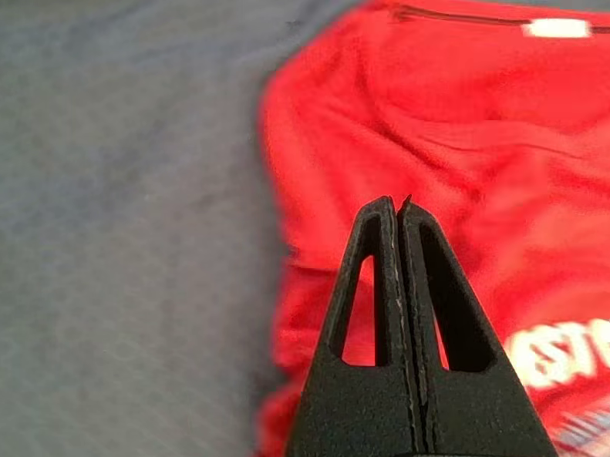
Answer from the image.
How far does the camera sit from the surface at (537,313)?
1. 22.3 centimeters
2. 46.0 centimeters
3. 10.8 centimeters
1
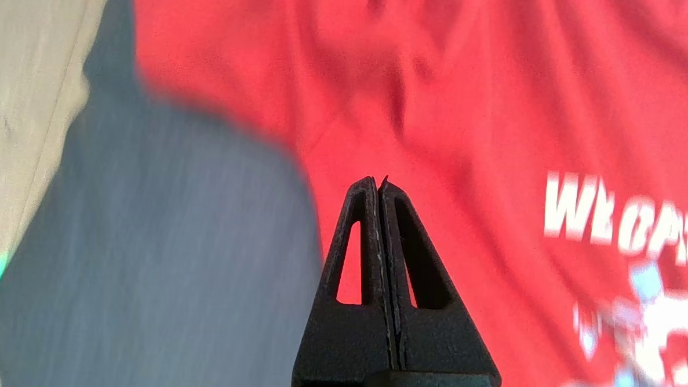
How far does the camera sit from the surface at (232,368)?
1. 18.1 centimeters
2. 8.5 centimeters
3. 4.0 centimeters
1
